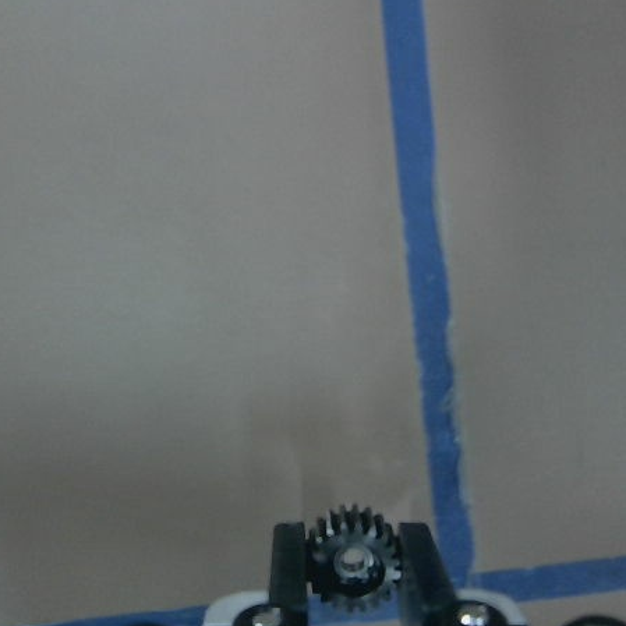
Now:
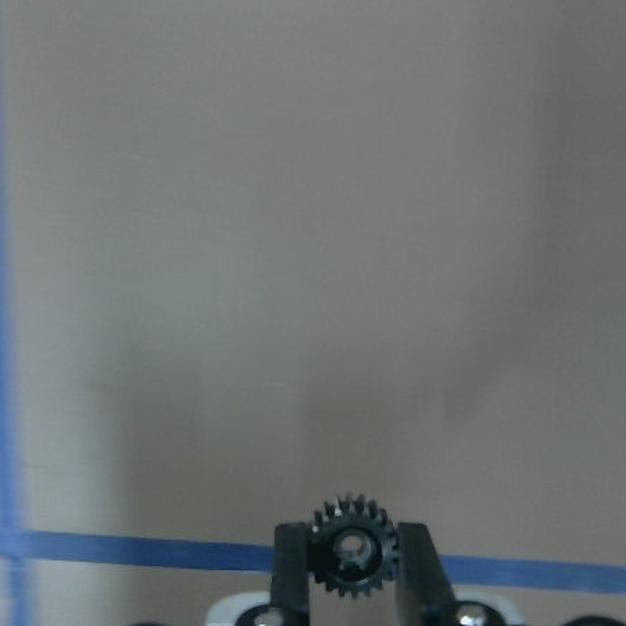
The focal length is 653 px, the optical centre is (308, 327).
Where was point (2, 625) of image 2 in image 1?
out of view
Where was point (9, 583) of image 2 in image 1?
out of view
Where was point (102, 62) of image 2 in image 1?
out of view
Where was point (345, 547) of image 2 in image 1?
moved
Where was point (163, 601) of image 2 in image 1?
out of view
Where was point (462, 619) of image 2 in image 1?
on the gripper
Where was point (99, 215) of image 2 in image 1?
out of view
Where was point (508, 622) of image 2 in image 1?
on the gripper
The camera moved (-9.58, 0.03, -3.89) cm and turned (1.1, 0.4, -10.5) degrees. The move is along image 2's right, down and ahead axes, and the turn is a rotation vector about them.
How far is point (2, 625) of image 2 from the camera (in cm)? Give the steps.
Match in image 1: out of view, so can't triangulate
Estimated depth: about 22.7 cm
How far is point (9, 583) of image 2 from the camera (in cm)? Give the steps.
Match in image 1: out of view, so can't triangulate
Estimated depth: about 22.5 cm
